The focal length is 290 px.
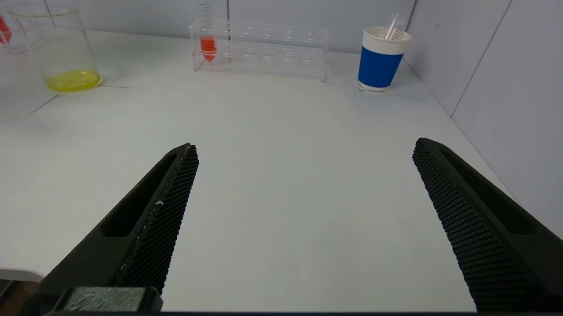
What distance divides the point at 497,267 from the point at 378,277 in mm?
171

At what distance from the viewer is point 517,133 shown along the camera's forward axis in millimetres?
318

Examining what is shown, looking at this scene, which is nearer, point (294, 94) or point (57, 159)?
point (57, 159)

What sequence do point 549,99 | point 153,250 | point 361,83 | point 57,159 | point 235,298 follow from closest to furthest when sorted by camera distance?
point 153,250 < point 235,298 < point 549,99 < point 57,159 < point 361,83

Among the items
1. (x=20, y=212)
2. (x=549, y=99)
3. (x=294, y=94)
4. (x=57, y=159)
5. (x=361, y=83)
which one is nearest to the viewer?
(x=20, y=212)

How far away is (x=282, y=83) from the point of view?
0.500 m

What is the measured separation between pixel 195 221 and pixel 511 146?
354 mm

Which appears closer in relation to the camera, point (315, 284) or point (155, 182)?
point (155, 182)

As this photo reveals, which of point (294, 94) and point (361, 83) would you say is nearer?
point (294, 94)

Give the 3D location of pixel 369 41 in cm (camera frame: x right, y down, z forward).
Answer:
(13.7, -19.2, 45.6)

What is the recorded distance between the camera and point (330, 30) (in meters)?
0.642

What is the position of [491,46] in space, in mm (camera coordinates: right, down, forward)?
(270, -150, 369)

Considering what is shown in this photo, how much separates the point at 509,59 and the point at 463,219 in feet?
1.171

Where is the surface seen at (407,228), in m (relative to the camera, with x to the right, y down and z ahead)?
(0.116, 0.063, 0.269)

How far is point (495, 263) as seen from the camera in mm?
73

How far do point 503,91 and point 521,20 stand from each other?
0.256 ft

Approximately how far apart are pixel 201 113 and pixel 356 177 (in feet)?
0.756

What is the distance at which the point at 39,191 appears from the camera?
0.271 m

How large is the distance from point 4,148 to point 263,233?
0.309 m

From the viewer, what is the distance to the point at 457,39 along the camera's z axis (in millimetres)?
443

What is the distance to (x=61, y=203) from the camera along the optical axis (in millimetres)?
262

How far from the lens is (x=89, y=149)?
325mm

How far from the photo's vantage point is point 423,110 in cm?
46.1
